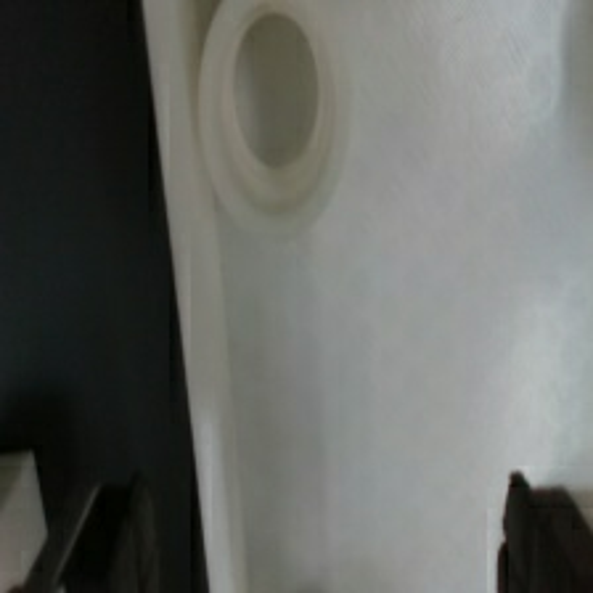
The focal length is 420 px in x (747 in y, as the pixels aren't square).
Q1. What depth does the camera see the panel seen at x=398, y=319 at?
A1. 5.3 in

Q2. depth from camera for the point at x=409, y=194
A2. 4.9 in

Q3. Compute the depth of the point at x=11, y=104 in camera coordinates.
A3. 4.5 in

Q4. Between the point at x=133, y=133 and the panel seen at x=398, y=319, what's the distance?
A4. 3.3 in

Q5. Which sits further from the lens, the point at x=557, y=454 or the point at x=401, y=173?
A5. the point at x=557, y=454

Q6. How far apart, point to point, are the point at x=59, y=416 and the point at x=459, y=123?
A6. 5.2 in

